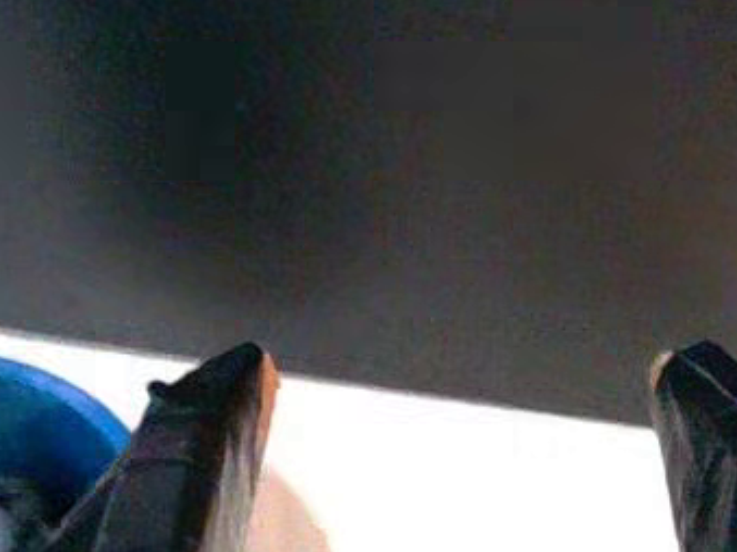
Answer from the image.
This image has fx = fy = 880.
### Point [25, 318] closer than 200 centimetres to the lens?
yes

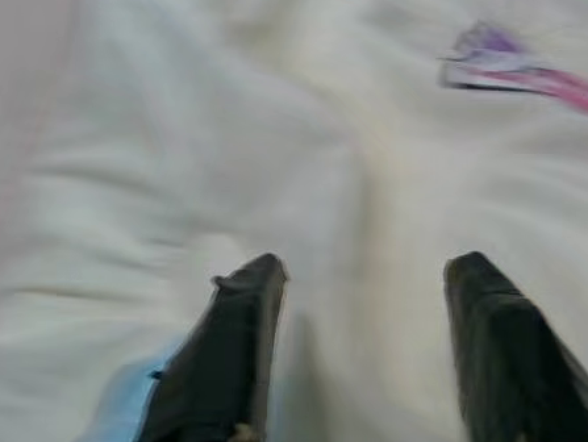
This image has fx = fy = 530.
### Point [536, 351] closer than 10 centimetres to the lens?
yes

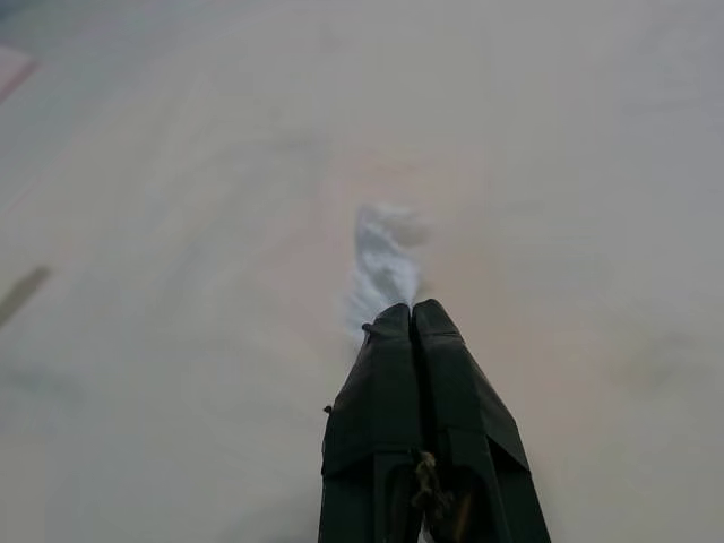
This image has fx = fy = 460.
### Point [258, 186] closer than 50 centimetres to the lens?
yes

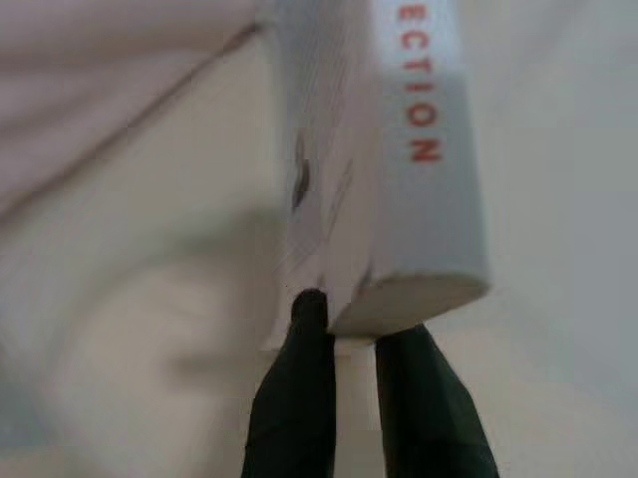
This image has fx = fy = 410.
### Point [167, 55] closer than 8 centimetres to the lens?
no

